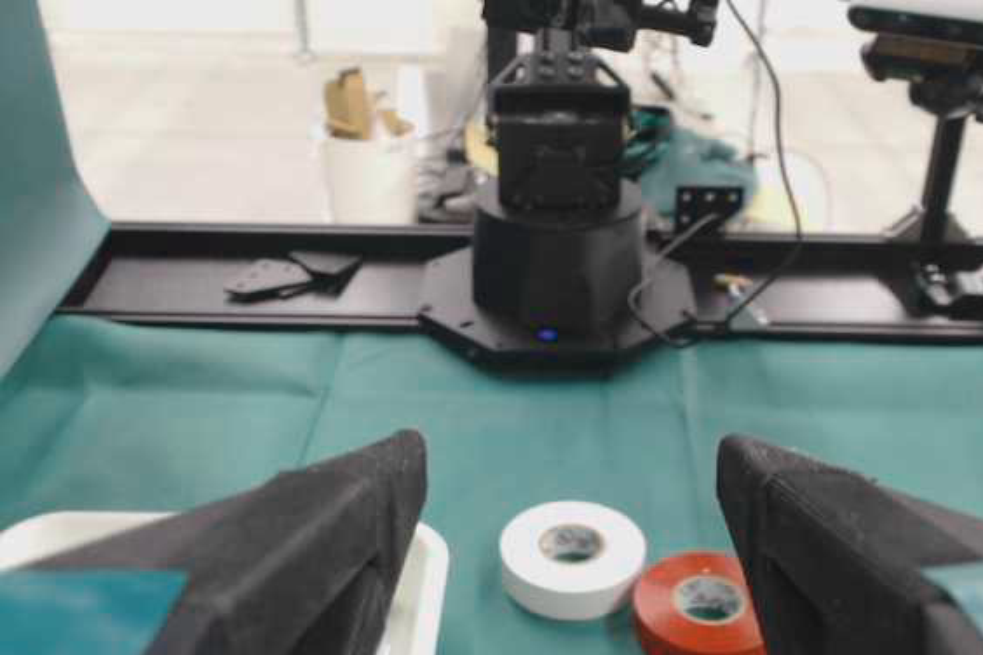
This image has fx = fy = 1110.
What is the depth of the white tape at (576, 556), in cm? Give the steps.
Real size ≈ 7.3 cm
Edges: (502, 560), (644, 560)
Size in pixels = 644 − 502 = 142 px
Depth = focal length × real size ÷ size in pixels = 1110 × 7.3 ÷ 142 = 57.1 cm
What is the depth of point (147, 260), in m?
0.930
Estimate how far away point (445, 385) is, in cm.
76.4
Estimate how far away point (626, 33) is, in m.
0.762
